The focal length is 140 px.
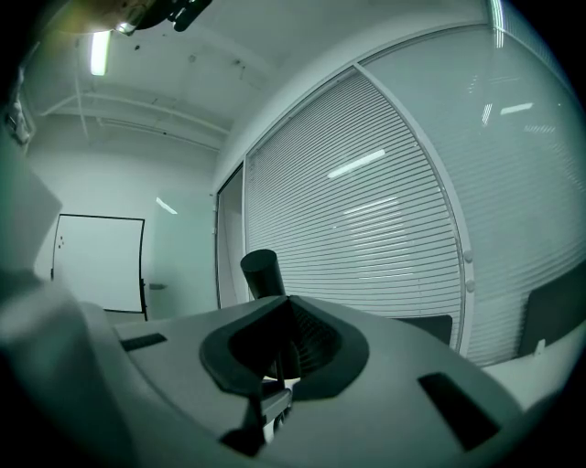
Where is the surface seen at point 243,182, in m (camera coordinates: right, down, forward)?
(-0.482, -0.478, 1.244)

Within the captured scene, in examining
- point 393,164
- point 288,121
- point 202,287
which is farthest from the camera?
point 202,287

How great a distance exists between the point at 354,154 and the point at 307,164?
281 mm

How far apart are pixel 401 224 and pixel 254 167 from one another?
1197 mm

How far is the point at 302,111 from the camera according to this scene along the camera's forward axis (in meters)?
0.828

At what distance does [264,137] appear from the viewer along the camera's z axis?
1109 mm

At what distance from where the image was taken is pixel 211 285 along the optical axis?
62.84 inches

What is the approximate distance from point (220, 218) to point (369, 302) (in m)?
2.022

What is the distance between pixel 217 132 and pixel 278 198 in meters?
2.229

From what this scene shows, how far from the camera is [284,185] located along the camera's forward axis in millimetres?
865

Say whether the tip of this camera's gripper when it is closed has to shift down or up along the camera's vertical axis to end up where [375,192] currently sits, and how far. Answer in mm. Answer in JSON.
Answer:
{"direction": "up", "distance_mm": 210}

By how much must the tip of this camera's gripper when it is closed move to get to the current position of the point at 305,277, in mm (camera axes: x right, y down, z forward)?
(69, 182, 584)

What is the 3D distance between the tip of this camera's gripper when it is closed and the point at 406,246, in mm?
499

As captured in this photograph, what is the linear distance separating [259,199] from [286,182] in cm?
29.6

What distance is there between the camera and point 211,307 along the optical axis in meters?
1.520

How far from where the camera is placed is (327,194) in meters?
0.647

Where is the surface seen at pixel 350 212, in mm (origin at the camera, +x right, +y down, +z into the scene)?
(242, -83, 562)

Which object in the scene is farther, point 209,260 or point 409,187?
point 209,260

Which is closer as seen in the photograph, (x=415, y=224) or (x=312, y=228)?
(x=415, y=224)

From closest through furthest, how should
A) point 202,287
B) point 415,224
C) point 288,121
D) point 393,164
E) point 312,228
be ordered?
1. point 415,224
2. point 393,164
3. point 312,228
4. point 288,121
5. point 202,287

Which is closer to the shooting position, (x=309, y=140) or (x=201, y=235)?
(x=309, y=140)

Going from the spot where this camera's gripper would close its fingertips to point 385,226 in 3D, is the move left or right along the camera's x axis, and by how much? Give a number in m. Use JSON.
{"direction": "right", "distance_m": 0.352}

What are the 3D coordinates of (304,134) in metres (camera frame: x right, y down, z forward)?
(0.072, -0.630, 0.786)

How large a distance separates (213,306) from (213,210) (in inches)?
52.79

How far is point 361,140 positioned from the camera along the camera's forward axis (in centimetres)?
53.4

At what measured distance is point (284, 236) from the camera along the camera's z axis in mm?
824

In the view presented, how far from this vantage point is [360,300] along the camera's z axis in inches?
19.40
